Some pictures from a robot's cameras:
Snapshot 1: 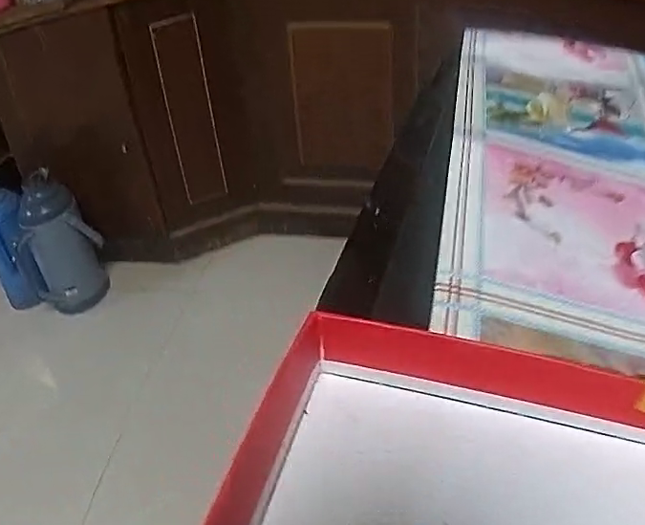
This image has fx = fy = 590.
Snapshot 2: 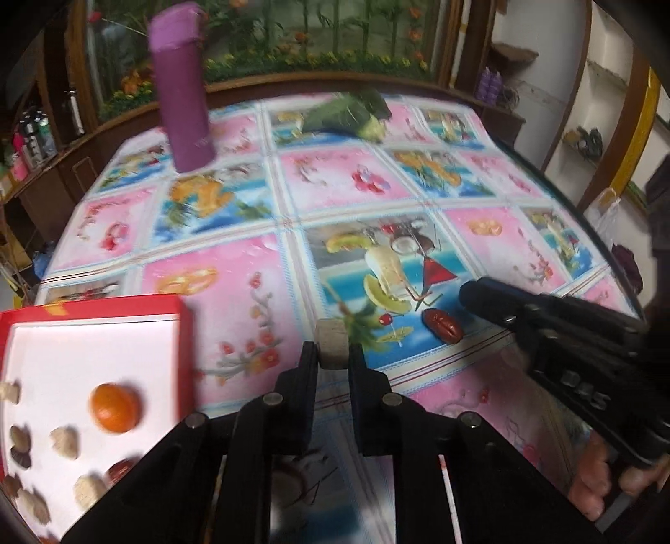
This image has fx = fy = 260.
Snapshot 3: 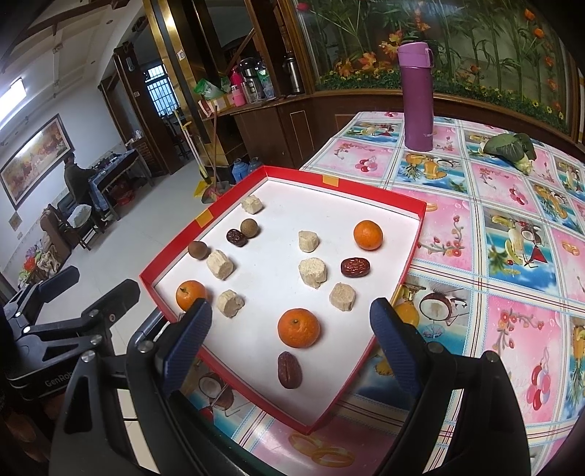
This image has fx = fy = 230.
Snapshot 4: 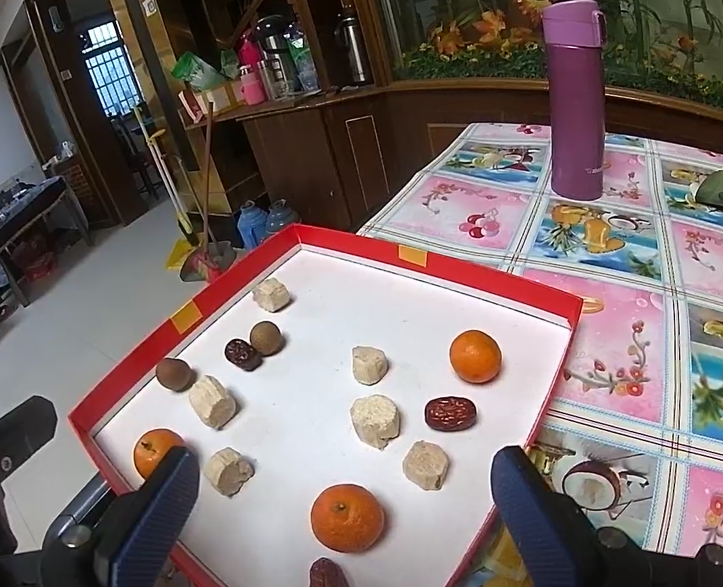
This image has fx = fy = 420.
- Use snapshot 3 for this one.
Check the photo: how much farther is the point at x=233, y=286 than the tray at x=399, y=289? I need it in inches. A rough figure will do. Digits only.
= 3
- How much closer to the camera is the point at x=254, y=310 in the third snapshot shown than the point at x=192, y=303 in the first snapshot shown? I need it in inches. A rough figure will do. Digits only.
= 48
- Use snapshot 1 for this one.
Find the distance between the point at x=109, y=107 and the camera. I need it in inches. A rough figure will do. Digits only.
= 50
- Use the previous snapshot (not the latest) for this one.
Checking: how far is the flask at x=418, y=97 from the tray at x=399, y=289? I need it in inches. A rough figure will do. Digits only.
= 14
